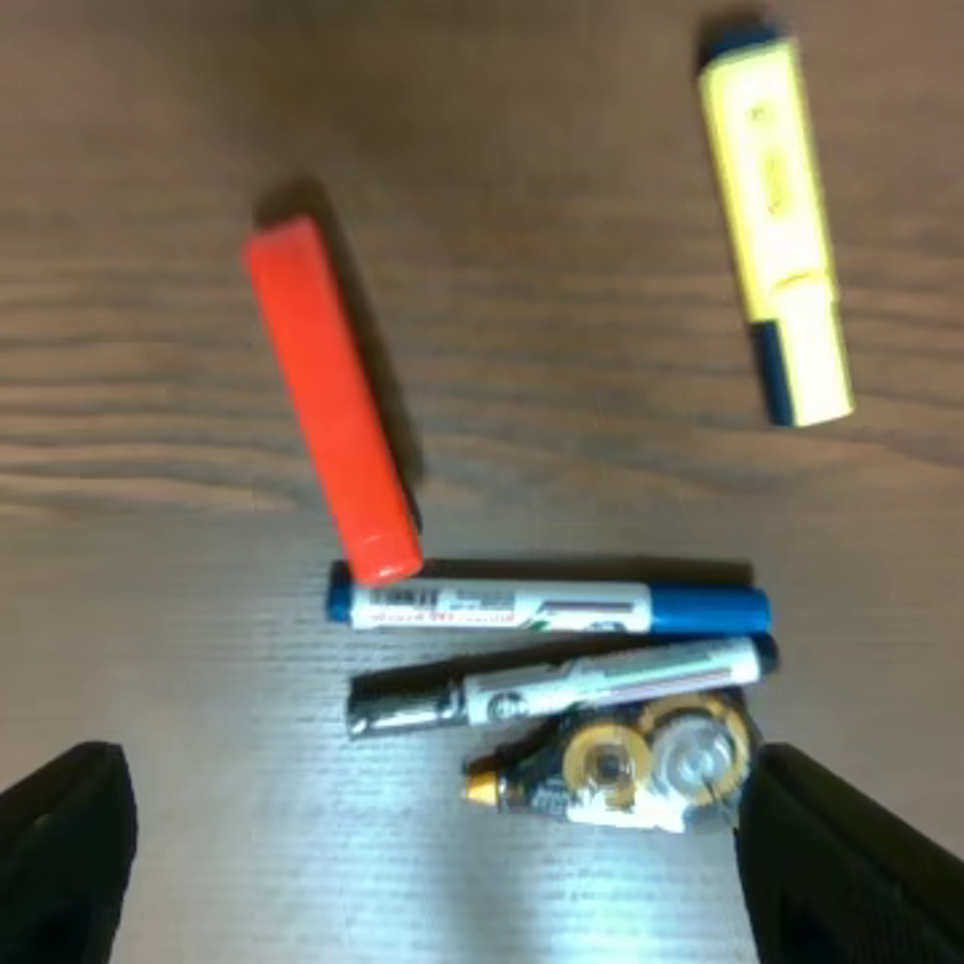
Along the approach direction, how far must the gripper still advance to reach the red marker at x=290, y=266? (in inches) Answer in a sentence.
Only counting the approach direction, the red marker at x=290, y=266 is forward of the fingertip plane by 6.7 in.
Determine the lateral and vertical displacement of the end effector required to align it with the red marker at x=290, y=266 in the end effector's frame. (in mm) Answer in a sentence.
To center the red marker at x=290, y=266 on the tool axis, the gripper moves 38 mm to the left and 20 mm up.
